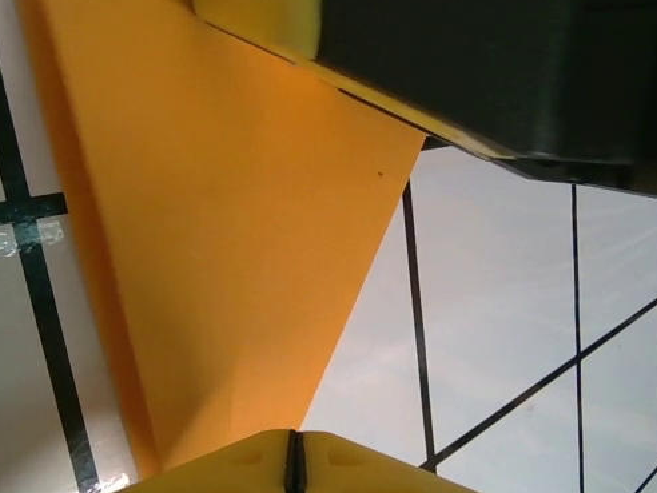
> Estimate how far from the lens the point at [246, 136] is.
115 mm
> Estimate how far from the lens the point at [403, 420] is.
160 mm
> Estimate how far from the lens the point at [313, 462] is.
76 mm
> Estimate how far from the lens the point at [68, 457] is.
96 mm
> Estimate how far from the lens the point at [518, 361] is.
202 mm
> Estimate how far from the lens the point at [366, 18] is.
72 mm
